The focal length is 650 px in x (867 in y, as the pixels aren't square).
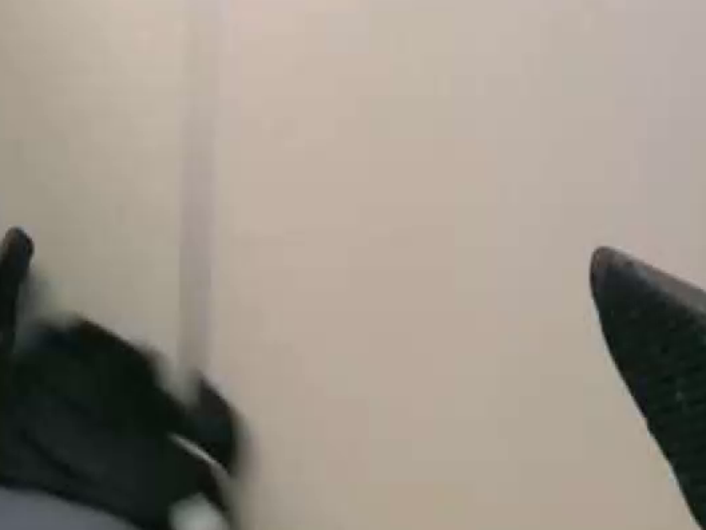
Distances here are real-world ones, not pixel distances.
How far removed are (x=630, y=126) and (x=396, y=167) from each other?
1.021ft

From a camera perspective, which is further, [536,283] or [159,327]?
[159,327]

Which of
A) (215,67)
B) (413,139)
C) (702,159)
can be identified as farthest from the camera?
(215,67)

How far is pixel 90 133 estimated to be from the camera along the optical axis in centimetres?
129.8

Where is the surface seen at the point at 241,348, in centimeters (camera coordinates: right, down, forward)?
(-19.5, 11.1, 113.7)

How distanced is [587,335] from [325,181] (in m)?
0.418

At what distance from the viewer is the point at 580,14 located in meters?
0.899

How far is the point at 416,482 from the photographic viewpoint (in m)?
1.000

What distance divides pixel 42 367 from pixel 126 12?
0.539 m

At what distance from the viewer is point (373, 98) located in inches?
40.40

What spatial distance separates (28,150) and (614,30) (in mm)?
1157

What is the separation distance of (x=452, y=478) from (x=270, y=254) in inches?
15.55

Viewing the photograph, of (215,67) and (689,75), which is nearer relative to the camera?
(689,75)

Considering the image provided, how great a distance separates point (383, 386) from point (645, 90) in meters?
0.461

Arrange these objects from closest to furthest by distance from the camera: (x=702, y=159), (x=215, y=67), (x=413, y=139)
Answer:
(x=702, y=159) → (x=413, y=139) → (x=215, y=67)

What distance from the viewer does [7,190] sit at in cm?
142.2

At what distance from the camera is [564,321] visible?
0.909 m

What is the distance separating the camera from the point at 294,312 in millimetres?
1088

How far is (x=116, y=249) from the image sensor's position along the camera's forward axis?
49.94 inches

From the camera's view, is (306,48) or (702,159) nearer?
(702,159)

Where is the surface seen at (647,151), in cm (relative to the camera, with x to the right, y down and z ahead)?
(36.0, -10.3, 86.7)

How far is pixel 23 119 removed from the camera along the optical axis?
1394mm

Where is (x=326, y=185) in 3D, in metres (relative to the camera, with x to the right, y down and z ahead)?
(-0.043, -0.094, 1.060)
